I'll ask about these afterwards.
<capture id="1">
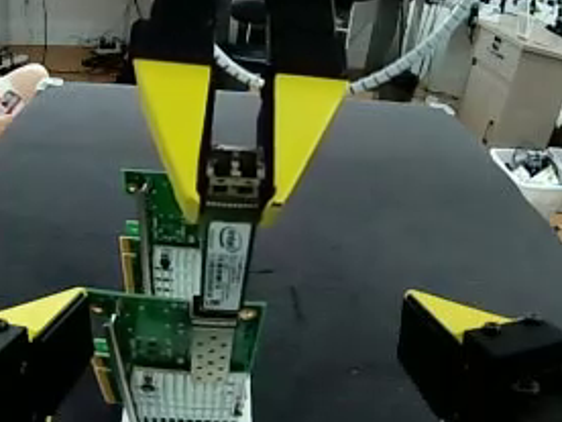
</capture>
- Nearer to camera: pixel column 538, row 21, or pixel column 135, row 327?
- Pixel column 135, row 327.
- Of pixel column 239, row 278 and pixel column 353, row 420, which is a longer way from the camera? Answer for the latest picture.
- Pixel column 353, row 420.
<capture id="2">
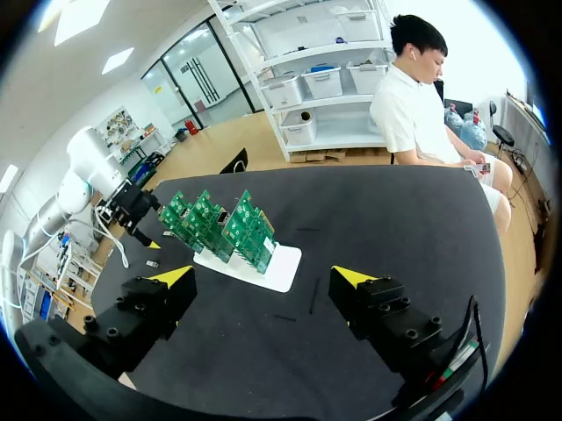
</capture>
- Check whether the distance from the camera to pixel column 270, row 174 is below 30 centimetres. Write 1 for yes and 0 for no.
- 0
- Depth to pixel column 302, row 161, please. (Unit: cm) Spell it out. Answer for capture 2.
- One hundred seventy centimetres.
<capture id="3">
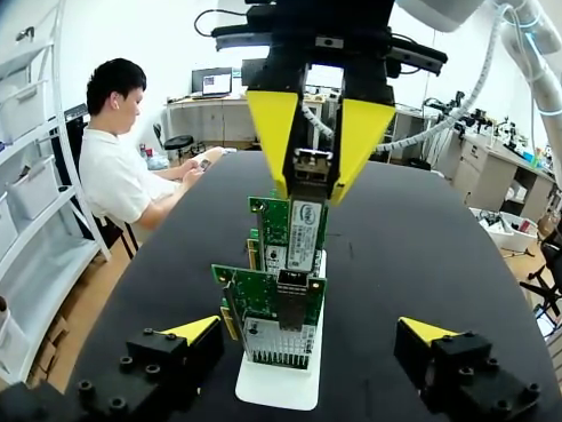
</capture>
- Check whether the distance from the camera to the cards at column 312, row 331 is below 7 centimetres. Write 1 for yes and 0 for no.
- 0
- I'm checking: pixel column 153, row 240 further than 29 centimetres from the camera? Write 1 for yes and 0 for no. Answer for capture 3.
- 1
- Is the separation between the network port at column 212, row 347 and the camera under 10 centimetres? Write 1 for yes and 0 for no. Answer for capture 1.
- 0
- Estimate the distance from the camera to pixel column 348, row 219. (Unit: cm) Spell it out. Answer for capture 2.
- Thirty-one centimetres.
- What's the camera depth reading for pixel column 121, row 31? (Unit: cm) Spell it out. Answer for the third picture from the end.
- Two hundred seventy centimetres.
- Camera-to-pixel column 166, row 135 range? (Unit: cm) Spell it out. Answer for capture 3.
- Two hundred fifty centimetres.
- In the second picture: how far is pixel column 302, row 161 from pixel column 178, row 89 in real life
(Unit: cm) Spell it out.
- Three hundred sixty-seven centimetres.
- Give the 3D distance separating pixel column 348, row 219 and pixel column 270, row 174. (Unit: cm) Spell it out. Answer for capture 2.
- Twenty-five centimetres.
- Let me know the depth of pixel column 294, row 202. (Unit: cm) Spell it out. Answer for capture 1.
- Forty-five centimetres.
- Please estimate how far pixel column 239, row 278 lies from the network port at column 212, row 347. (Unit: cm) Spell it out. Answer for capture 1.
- Four centimetres.
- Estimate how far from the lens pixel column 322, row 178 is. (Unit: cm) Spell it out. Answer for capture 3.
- Nine centimetres.
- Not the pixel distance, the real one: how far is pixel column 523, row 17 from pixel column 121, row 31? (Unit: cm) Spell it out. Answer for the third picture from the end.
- Two hundred sixty centimetres.
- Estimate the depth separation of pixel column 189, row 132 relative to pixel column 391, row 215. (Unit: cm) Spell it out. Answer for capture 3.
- Two hundred fifty-two centimetres.
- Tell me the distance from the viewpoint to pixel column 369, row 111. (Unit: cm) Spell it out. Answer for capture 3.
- Nine centimetres.
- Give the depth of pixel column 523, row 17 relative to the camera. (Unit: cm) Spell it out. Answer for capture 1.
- One hundred seventy-six centimetres.
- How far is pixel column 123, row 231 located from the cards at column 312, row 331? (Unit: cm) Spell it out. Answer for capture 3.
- One hundred thirty-one centimetres.
